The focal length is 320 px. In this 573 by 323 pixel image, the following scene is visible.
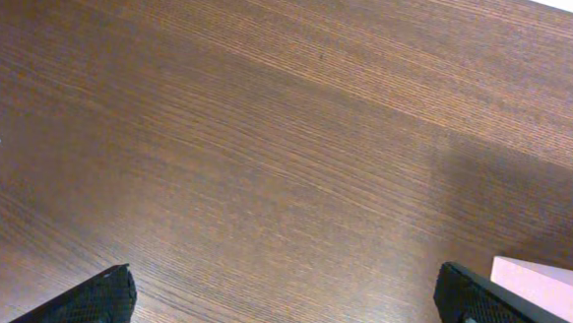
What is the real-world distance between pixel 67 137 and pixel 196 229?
17.6cm

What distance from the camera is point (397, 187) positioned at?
316 mm

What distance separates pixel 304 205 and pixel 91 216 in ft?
0.746

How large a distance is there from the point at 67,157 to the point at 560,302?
460 millimetres

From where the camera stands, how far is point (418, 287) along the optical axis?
0.307m

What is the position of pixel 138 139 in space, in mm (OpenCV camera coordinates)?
(-158, -24, 341)

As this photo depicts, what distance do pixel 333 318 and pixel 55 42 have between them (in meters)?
0.421

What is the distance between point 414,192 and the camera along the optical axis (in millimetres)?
315

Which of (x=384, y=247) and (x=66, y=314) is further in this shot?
(x=384, y=247)

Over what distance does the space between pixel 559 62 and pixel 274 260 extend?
346 millimetres

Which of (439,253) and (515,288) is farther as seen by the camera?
(439,253)

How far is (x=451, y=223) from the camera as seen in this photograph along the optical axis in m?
0.310

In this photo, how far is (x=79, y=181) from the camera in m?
0.342

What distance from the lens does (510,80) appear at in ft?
1.039

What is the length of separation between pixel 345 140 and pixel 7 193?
369mm

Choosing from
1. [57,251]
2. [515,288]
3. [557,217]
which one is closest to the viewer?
[515,288]

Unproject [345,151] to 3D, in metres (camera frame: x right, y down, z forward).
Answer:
(0.059, -0.010, 0.323)

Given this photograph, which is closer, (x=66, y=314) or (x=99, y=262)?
(x=66, y=314)

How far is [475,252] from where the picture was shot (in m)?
0.306

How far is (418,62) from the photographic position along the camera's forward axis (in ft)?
1.066

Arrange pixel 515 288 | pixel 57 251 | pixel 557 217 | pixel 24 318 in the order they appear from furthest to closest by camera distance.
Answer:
1. pixel 57 251
2. pixel 557 217
3. pixel 515 288
4. pixel 24 318

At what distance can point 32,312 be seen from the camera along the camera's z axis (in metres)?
0.065

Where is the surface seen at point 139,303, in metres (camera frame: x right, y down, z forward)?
(-0.152, 0.147, 0.326)
